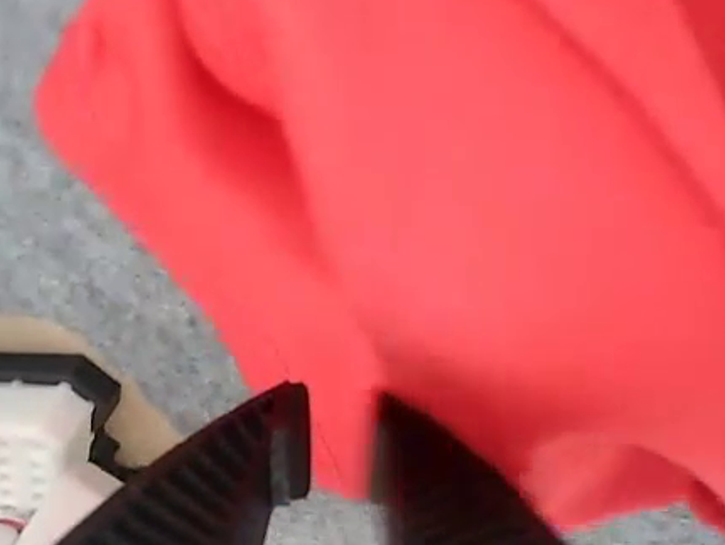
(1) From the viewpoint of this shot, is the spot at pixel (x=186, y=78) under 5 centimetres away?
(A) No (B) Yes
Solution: A
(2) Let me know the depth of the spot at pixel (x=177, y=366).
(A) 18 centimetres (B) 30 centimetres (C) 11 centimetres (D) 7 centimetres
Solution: A
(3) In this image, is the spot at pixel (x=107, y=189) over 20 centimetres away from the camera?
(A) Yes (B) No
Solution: B
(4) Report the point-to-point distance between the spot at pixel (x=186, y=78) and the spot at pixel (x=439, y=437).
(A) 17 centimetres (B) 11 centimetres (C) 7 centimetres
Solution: C
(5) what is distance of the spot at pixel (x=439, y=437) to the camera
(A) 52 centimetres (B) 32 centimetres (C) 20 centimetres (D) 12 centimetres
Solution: D
